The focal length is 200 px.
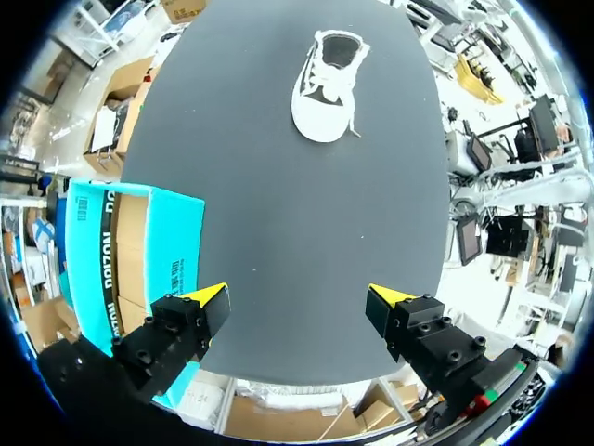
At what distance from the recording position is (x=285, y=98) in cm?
30.0

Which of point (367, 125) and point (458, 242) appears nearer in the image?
point (367, 125)

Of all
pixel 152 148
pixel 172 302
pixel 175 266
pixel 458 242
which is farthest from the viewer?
pixel 458 242

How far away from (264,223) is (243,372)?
314 millimetres

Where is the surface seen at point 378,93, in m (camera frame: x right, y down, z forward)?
(0.159, -0.251, 0.314)

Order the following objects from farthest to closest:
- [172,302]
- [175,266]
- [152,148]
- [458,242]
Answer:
[458,242]
[152,148]
[175,266]
[172,302]

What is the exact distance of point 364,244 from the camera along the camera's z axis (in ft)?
1.028

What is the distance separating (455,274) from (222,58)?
72.92 inches

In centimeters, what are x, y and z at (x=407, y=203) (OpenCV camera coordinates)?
(19.9, -2.7, 32.0)

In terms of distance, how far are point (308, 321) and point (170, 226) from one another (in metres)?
0.265

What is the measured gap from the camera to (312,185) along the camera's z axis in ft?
1.001

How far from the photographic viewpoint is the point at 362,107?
0.311 meters

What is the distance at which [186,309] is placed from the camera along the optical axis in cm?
6.7

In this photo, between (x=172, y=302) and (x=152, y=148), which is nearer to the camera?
(x=172, y=302)

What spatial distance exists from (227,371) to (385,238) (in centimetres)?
41.2

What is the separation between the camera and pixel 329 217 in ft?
1.010

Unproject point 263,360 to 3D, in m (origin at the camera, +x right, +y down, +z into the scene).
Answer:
(-0.069, 0.277, 0.302)

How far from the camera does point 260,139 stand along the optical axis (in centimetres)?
29.8

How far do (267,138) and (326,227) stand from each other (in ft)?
0.561

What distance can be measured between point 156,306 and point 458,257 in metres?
1.226

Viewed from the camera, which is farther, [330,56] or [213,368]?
[213,368]

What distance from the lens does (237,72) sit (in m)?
0.292

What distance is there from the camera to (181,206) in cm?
21.6
